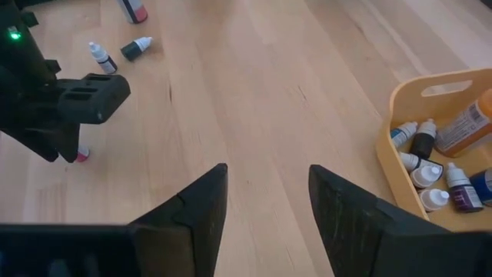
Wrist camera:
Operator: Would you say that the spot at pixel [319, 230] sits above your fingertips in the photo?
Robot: No.
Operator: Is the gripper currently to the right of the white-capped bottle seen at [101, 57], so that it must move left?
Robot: Yes.
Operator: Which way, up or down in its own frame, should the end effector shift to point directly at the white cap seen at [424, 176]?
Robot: down
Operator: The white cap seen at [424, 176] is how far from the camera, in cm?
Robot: 22.0
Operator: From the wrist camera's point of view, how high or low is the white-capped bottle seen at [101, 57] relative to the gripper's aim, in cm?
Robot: 4.0 up
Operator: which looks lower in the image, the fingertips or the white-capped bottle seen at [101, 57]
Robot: The fingertips.
